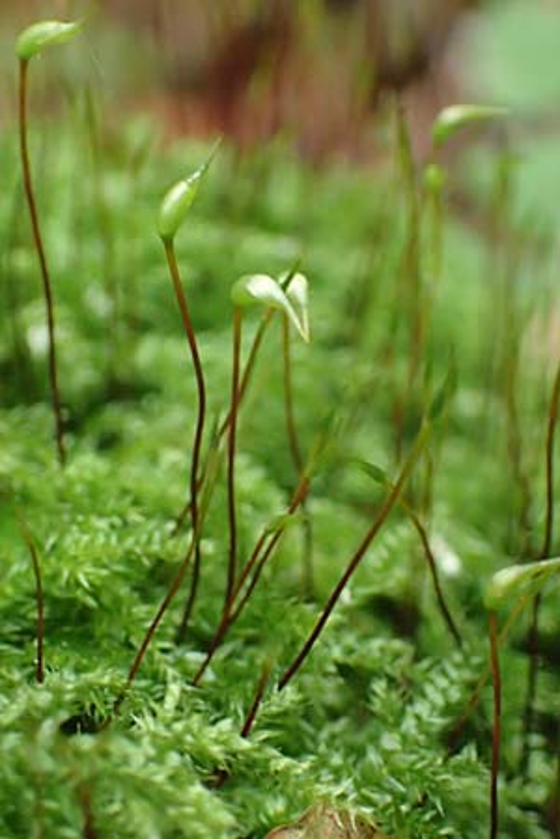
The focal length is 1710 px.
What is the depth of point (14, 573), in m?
0.071
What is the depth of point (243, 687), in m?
0.070
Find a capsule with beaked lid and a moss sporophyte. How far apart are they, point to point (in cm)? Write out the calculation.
Capsule with beaked lid: at (45, 36), depth ≈ 6.5 cm
Moss sporophyte: at (27, 51), depth ≈ 6.6 cm
Difference in the image plane ≈ 0.1 cm
Depth difference = 6.6 - 6.5 = 0.1 cm
Straight-line distance = √(difference in the image plane² + depth difference²) = √(0.1² + 0.1²) = 0.1 cm
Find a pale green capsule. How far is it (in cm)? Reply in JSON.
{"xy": [180, 200], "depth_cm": 6.2}
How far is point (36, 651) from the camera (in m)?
0.068
